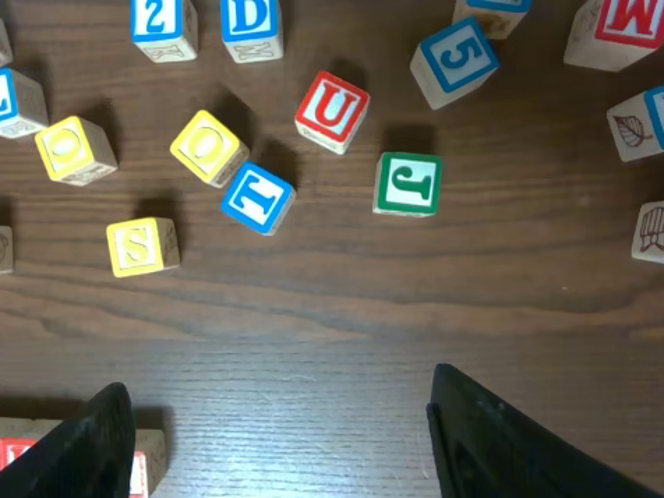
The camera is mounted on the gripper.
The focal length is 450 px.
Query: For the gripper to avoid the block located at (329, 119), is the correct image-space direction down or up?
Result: Down
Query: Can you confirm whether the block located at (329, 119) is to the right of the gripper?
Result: Yes
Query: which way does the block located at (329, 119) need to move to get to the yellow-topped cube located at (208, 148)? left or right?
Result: Left
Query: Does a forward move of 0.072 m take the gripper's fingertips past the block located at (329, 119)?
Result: No
